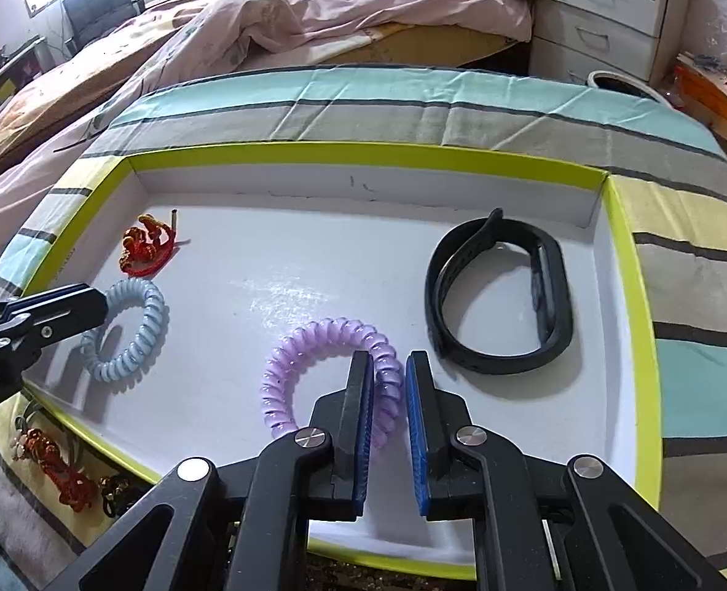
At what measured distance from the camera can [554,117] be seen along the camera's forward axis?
8.19 inches

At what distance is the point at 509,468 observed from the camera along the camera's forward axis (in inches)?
2.61

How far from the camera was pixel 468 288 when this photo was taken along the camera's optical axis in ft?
0.49

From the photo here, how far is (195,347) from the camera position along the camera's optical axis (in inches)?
5.95

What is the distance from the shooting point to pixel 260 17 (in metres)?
0.53

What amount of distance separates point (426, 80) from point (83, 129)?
54.5 cm

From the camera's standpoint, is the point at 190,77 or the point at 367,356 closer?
the point at 367,356

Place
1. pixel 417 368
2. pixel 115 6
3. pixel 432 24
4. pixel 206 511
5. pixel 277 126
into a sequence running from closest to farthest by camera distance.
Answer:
pixel 206 511 < pixel 417 368 < pixel 277 126 < pixel 432 24 < pixel 115 6

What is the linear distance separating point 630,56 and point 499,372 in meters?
1.06

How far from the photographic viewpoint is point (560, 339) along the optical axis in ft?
0.38

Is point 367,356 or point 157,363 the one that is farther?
point 157,363

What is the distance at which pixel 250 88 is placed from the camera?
28.3 cm

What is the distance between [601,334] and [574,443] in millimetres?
46

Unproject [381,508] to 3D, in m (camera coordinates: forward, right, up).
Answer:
(0.109, 0.005, -0.069)

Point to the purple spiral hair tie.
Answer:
[328,379]

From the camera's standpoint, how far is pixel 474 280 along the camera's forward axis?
5.90 inches

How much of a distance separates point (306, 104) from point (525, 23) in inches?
36.89

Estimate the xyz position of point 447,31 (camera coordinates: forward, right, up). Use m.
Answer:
(0.735, 0.196, 0.634)
